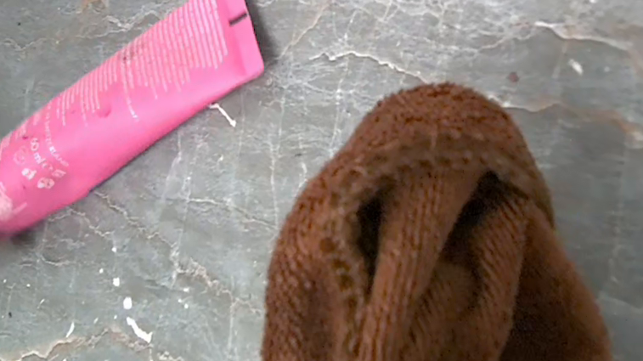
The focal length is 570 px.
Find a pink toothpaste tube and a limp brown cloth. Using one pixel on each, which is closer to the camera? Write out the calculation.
Pink toothpaste tube: pixel (194, 57), depth ≈ 19.8 cm
Limp brown cloth: pixel (432, 312), depth ≈ 8.2 cm
Depths: 8.2 < 19.8
Answer: limp brown cloth
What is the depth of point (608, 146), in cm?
13.5
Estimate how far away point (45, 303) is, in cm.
22.1
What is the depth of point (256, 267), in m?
0.18
